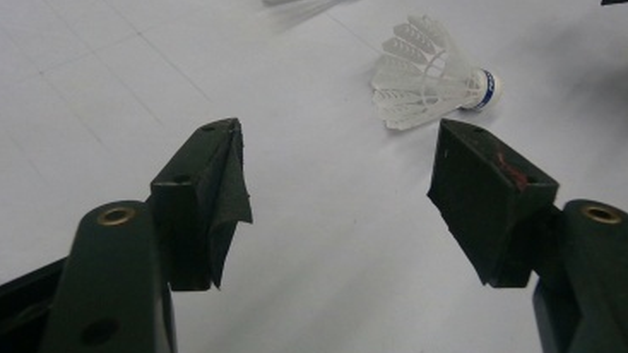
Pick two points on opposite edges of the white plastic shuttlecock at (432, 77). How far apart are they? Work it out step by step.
True span ~ 6.0 cm
Endpoints: (387, 126), (459, 50)
Apparent span = sqrt((459 - 387)**2 + (126 - 50)**2) = 105 px
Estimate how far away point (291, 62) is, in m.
0.246
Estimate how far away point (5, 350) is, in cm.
6.1
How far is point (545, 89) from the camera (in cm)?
27.6
